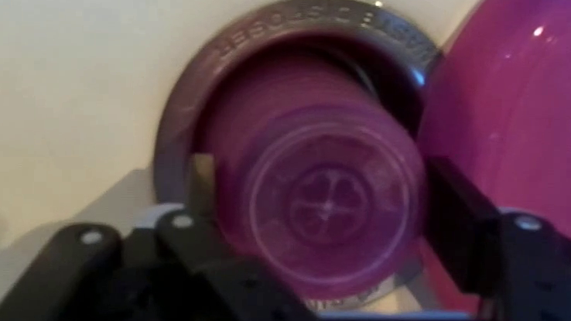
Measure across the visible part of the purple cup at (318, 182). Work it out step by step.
Physical size ≈ 7.1 cm
Endpoints: (219, 101), (407, 254)
Apparent size = √((407 − 219)² + (254 − 101)²) = 242 px
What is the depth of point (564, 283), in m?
0.095
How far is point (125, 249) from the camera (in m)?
0.120
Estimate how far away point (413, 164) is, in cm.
15.1
